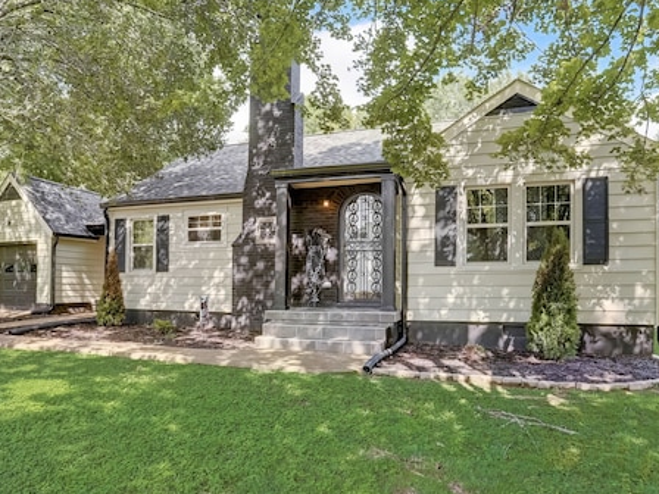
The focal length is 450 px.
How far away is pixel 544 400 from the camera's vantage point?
510 cm

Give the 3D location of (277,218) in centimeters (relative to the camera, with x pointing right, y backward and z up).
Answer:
(-110, -933, 59)

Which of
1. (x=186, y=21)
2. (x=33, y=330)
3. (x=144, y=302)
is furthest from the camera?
(x=144, y=302)

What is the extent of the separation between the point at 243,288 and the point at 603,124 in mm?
7148

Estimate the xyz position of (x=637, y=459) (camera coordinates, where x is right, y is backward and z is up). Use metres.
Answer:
(2.31, -3.59, -1.61)

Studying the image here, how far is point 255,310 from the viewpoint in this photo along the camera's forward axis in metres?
9.85

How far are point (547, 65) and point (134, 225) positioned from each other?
9788mm

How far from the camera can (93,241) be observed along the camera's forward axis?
1405 centimetres

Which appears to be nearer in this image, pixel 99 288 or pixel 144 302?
pixel 144 302

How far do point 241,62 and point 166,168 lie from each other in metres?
8.69

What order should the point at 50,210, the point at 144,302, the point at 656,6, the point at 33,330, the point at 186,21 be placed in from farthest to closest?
the point at 50,210, the point at 144,302, the point at 33,330, the point at 186,21, the point at 656,6

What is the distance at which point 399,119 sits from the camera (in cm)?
570

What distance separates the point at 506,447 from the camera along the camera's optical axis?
3753 millimetres

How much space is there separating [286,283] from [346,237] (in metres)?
1.94

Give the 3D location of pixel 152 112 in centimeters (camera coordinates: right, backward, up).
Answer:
(-341, -850, 258)

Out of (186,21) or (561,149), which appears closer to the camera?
(561,149)

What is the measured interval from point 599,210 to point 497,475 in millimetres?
5869

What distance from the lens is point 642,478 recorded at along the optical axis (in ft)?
10.8

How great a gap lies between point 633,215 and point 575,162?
245 cm

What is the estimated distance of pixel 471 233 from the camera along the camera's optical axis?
330 inches

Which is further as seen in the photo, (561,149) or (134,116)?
(134,116)

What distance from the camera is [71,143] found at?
26.7 feet

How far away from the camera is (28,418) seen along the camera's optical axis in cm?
400
